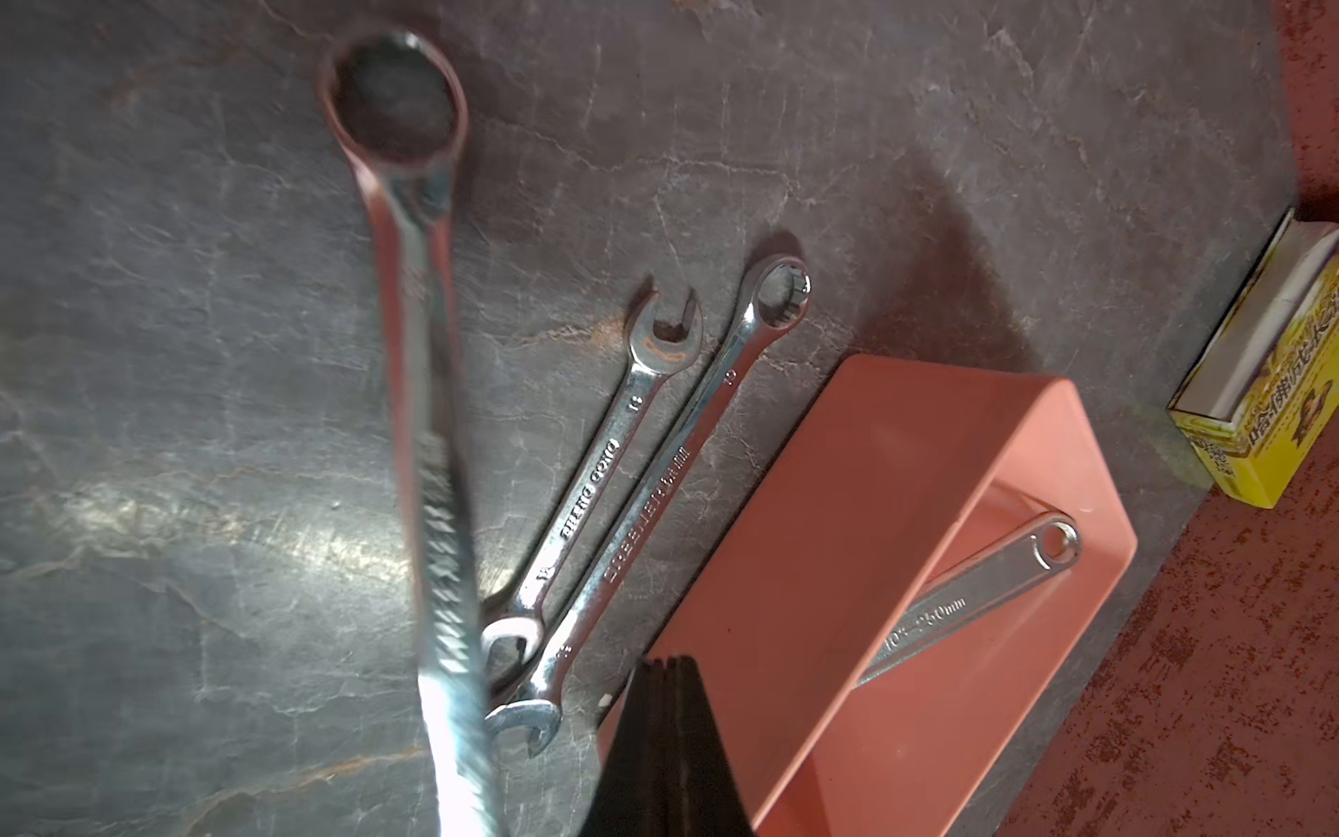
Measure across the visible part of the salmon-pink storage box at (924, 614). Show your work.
Real size ≈ 17.2 cm
Opposite edges: (753, 497), (1039, 693)
Size in the image = √((1039 − 753)² + (693 − 497)²) = 347 px
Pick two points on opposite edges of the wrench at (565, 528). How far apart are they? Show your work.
Real size ≈ 12.3 cm
Opposite edges: (510, 636), (663, 339)
Size in the image = √((663 − 510)² + (636 − 339)²) = 334 px
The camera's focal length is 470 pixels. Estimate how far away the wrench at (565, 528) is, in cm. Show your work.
Depth = focal length × real size / size in the image = 470 × 12.3 / 334 = 17.3 cm
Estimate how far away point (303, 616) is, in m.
0.153
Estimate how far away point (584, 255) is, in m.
0.156
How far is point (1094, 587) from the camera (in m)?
0.230
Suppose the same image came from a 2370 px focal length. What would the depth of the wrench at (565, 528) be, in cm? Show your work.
Depth = focal length × real size / size in the image = 2370 × 12.3 / 334 = 87.3 cm
